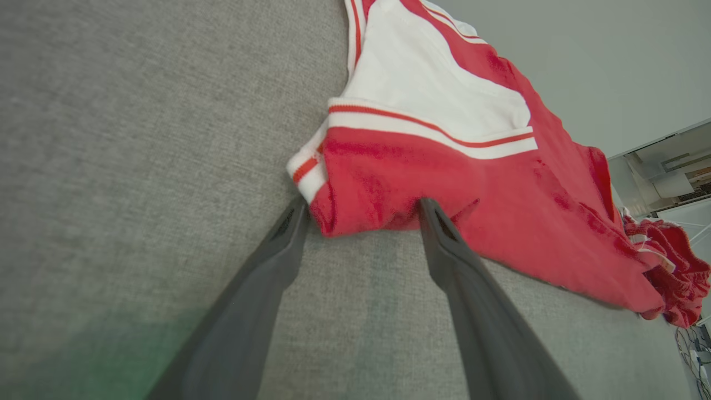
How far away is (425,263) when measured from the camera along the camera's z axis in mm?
126

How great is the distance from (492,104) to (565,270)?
130 millimetres

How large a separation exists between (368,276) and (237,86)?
0.091 m

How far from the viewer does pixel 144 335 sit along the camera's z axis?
0.066 m

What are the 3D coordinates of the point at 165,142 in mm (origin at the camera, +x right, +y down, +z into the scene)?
(-60, -15, 83)

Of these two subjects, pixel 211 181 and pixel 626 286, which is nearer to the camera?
pixel 211 181

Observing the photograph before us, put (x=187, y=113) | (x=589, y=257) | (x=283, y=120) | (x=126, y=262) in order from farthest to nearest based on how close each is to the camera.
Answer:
(x=589, y=257) > (x=283, y=120) > (x=187, y=113) > (x=126, y=262)

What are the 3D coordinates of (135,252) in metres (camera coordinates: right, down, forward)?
(-0.060, 0.017, 0.071)

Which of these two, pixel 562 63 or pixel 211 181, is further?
pixel 562 63

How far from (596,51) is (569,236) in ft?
2.171

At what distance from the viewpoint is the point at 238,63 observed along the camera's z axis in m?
0.108

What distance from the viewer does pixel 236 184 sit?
0.299ft

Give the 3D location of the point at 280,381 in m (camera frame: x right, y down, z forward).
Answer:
(-0.023, 0.058, 0.079)

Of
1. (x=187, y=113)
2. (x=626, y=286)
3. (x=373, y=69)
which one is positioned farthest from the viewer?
(x=626, y=286)

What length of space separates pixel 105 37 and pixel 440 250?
12.8 centimetres

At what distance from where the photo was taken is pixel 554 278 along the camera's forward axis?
181 mm

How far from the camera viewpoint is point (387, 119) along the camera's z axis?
11.8cm

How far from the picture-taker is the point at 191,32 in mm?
101

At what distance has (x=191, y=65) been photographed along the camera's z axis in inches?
3.80

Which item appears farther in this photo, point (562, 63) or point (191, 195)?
point (562, 63)

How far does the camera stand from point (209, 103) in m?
0.095

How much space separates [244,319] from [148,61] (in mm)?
90

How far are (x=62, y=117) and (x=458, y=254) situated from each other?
119mm
